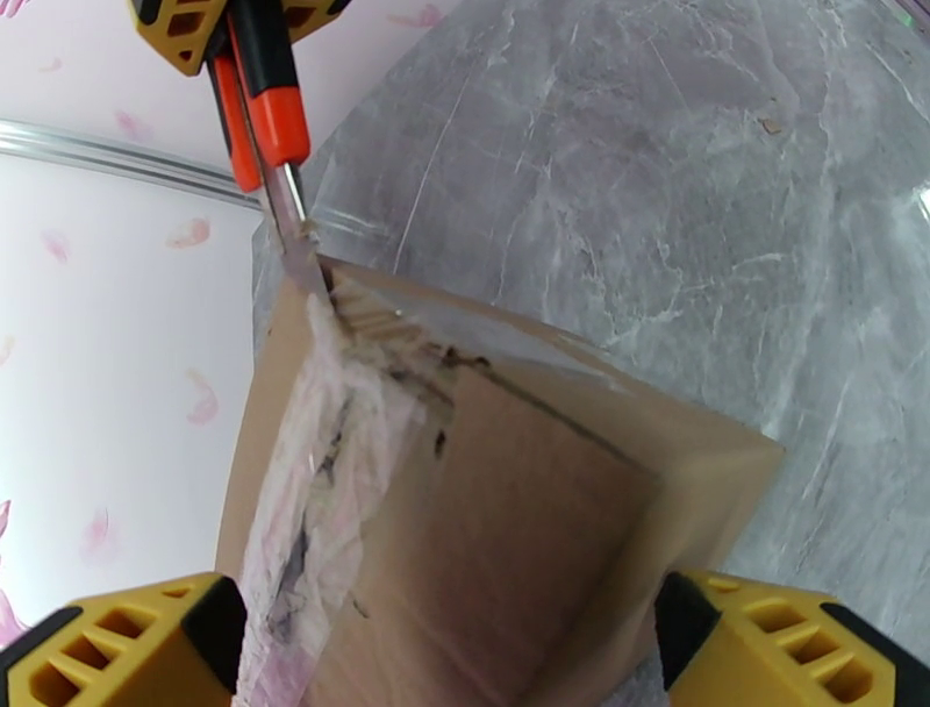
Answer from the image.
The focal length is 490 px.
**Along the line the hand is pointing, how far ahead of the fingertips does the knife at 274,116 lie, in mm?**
62 mm forward.

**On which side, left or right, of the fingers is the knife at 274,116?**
Left.

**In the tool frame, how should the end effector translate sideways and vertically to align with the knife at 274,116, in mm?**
46 mm left; 91 mm up.

